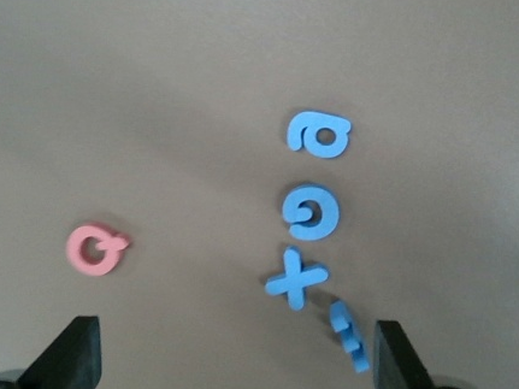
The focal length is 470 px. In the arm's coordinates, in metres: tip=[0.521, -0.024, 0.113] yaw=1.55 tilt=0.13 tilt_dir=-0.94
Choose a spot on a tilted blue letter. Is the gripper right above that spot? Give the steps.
Tilted blue letter: at (351, 335)
Where the gripper would land: (270, 236)
Offset right in the picture ≈ 0.047 m
Offset up in the picture ≈ -0.052 m
Picture right, in the arm's axes = (cos(yaw), sin(yaw)) = (cos(1.55), sin(1.55)) = (0.021, 1.000)
Picture up, in the arm's axes = (-sin(yaw), cos(yaw)) = (-1.000, 0.021)
Move = offset right × picture right + offset up × picture up = 0.047 × (0.021, 1.000) + (-0.052) × (-1.000, 0.021) = (0.053, 0.046) m
Target = tip + move = (0.521, -0.024) + (0.053, 0.046) = (0.574, 0.022) m
Distance to move = √(0.053² + 0.046²) = 0.070 m
Lined up (within 0.02 m)? 0.070 ≥ 0.02, so no
